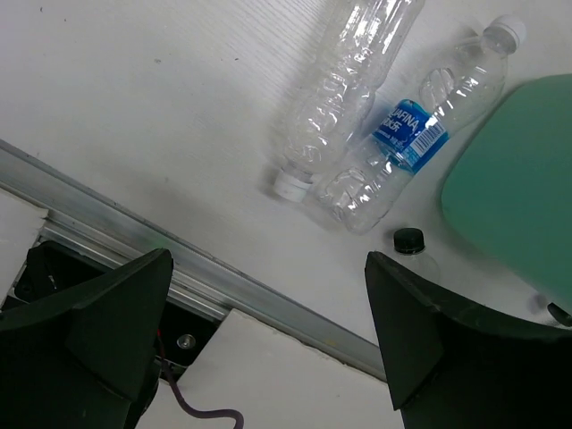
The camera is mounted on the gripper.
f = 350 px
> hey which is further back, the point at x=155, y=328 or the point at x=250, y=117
the point at x=250, y=117
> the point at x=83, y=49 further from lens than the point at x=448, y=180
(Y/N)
N
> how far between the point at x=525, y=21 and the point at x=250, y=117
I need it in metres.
0.275 metres
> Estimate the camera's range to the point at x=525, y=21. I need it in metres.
0.328 metres
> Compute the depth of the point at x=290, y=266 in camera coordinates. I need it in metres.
0.386 metres
